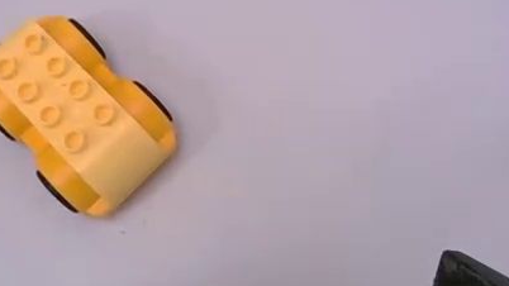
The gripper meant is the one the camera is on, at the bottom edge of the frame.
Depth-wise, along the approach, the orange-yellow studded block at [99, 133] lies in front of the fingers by 11 cm.
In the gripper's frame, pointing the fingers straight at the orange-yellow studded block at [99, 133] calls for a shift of 4 cm to the left and 3 cm down.
